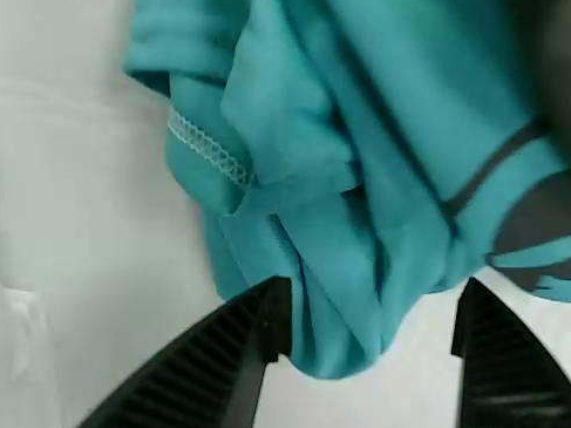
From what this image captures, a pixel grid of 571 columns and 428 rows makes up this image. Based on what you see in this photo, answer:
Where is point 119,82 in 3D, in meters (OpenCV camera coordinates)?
(-0.056, -0.044, 0.183)

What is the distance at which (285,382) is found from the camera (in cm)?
19.8

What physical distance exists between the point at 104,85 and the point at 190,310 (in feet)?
0.28

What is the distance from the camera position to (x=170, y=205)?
18.9 cm

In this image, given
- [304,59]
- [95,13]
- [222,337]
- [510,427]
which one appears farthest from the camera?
[95,13]

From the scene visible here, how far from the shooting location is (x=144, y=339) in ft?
0.67

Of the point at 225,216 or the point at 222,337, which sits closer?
the point at 222,337

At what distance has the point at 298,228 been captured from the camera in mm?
163

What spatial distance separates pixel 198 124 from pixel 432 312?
10.1 centimetres

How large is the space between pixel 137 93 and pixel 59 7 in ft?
0.12

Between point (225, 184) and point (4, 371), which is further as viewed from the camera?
point (4, 371)

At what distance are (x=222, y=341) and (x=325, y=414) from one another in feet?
0.36

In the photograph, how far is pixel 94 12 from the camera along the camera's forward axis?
0.588 feet

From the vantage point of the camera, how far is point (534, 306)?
0.578 feet

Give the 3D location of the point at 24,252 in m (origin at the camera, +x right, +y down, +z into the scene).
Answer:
(-0.096, 0.014, 0.202)

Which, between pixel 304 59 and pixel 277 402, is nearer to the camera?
pixel 304 59

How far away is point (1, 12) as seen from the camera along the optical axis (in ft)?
0.60

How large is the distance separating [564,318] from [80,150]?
17.6 centimetres

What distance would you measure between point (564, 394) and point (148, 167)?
14.6cm

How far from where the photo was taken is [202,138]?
0.16m

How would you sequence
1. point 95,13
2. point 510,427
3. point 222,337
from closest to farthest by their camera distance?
point 510,427 → point 222,337 → point 95,13

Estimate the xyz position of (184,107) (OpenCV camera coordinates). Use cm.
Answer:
(-3.1, -3.2, 16.4)

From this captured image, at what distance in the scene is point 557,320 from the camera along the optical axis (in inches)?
6.92
